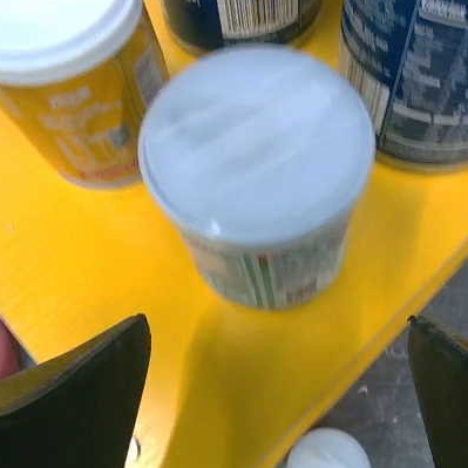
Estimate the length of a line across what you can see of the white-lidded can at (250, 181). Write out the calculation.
Real size ~ 6.2 cm
Endpoints: (178, 226), (366, 112)
Size in pixels = sqrt((366 - 178)**2 + (226 - 112)**2) = 220 px
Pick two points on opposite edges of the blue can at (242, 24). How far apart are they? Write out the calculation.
Real size ~ 7.1 cm
Endpoints: (168, 24), (312, 24)
Size in pixels = 312 - 168 = 144 px
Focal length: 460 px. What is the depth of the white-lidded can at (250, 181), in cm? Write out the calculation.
Distance from the camera = focal length * real size / size in pixels = 460 * 6.2 / 220 = 13.0 cm
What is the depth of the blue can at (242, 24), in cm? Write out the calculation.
Distance from the camera = focal length * real size / size in pixels = 460 * 7.1 / 144 = 22.7 cm
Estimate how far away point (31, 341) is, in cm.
18.1
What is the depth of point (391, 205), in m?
0.199
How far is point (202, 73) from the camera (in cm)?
13.8
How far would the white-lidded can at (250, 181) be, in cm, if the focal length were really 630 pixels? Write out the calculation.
Distance from the camera = focal length * real size / size in pixels = 630 * 6.2 / 220 = 17.8 cm
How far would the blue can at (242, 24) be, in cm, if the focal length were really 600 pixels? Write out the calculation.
Distance from the camera = focal length * real size / size in pixels = 600 * 7.1 / 144 = 29.6 cm
